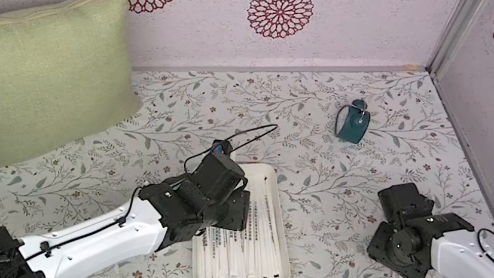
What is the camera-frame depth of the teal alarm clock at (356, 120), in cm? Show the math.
Opposite edges: (350, 141), (363, 99)
Actual span ~ 10.3 cm
Span in the image = sqrt((363 - 350)**2 + (141 - 99)**2) = 44 px
Focal length ~ 440 px
Distance from the camera = focal length * actual span / span in the image = 440 * 10.3 / 44 = 103.0 cm
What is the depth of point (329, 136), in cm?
110.1
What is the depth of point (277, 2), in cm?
113.7
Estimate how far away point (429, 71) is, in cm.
125.9
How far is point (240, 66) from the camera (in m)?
1.278
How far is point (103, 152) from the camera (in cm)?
107.0
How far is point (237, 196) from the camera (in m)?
0.747
